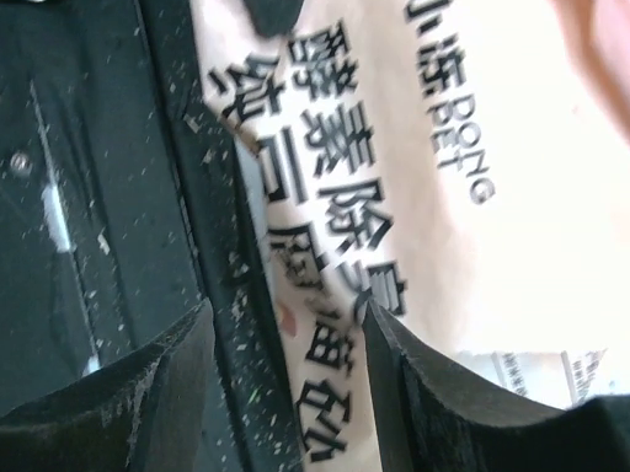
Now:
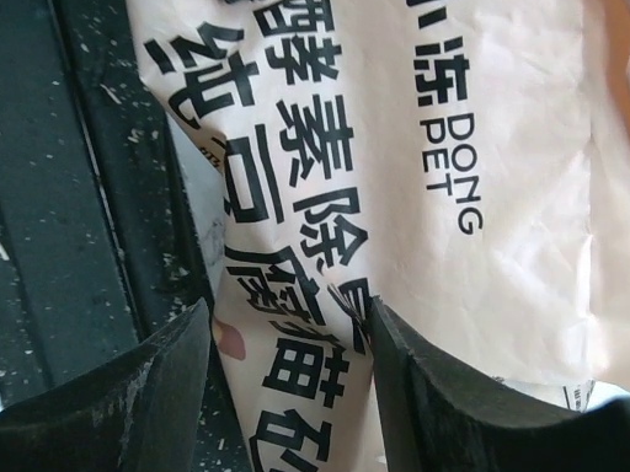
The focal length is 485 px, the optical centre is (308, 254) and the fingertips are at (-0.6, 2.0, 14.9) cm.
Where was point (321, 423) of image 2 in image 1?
[347, 391]
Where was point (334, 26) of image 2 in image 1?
[349, 48]
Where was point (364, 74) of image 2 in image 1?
[377, 82]
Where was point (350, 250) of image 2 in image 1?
[378, 234]
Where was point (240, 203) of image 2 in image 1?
[269, 187]
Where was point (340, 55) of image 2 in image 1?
[356, 71]
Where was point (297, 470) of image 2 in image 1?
[327, 428]
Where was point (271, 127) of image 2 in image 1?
[297, 131]
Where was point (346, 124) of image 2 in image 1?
[366, 126]
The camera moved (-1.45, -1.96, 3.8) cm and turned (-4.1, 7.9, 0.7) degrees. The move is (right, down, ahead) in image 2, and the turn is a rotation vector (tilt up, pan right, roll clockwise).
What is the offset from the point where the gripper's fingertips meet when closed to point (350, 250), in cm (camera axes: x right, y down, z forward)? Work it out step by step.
Same point in image 1: (378, 234)
Lens distortion: small
Without the rotation = (378, 234) rotated by (4.1, -7.9, -0.7) degrees = (310, 199)
Parallax in y = 199 - 250 = -51 px
Pixels from centre = 199 - 254 = -55 px
Depth = (focal length * move down - pixels from centre * move ahead) / parallax = (485 * (-1.96) - (-55) * 3.8) / (-51) = (-950.6 - (-209)) / (-51) = -741.6 / (-51) = 14.5 cm
Right of the camera = (x - centre x) * depth / focal length = (350 - 308) * 14.5 / 485 = 1.3 cm
Down from the camera = (y - centre y) * depth / focal length = (250 - 254) * 14.5 / 485 = -0.1 cm
From the fingertips = (right, down, depth) - fingertips = (1.3, -0.1, 14.5) - (-0.6, 2.0, 14.9) = (1.9, -2.1, -0.4) cm
Would closing now pinch that exact spot? maybe
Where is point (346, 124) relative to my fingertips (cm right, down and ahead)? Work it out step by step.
Same point in image 1: (366, 126)
Lens distortion: small
Without the rotation = (366, 126) rotated by (4.1, -7.9, -0.7) degrees = (298, 89)
Parallax in x = 298 - 346 = -48 px
Pixels from centre = 298 - 308 = -10 px
Depth = (focal length * move right - pixels from centre * move ahead) / parallax = (485 * (-1.45) - (-10) * 3.8) / (-48) = (-703.25 - (-38)) / (-48) = -665.25 / (-48) = 13.9 cm
Right of the camera = (x - centre x) * depth / focal length = (346 - 308) * 13.9 / 485 = 1.1 cm
Down from the camera = (y - centre y) * depth / focal length = (124 - 254) * 13.9 / 485 = -3.7 cm
From the fingertips = (right, down, depth) - fingertips = (1.1, -3.7, 13.9) - (-0.6, 2.0, 14.9) = (1.7, -5.7, -1.0) cm
Would closing now pinch that exact spot? no
